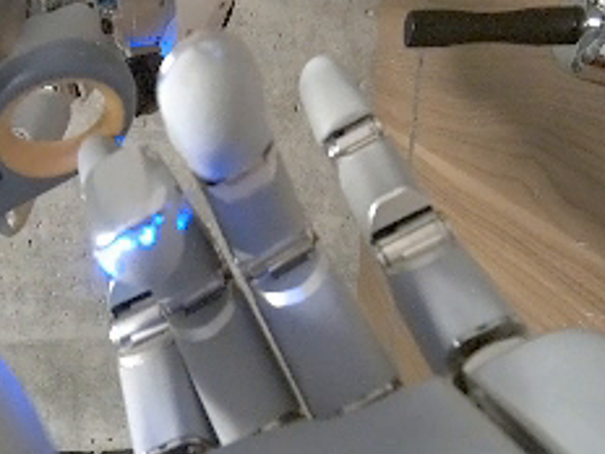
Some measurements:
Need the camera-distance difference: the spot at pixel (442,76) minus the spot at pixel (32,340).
-32.5 cm.
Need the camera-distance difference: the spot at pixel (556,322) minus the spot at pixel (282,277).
29.5 cm.
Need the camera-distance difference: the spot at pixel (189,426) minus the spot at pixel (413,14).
-18.4 cm.
